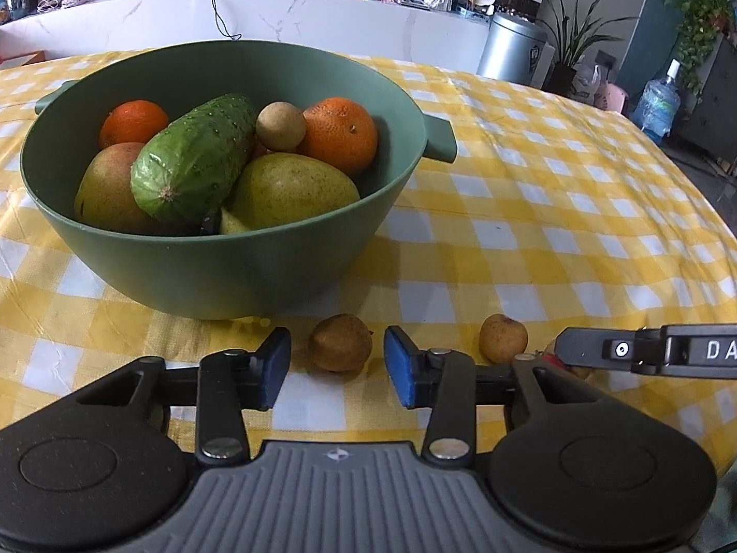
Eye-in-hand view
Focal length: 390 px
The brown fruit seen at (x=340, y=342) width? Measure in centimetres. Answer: 2.8 cm
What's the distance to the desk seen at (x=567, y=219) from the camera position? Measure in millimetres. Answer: 280 mm
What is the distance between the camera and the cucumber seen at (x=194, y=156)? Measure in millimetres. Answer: 114 mm
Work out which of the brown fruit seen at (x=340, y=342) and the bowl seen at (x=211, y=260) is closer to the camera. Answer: the bowl
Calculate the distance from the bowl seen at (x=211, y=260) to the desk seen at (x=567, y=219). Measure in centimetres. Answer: 28.6 cm
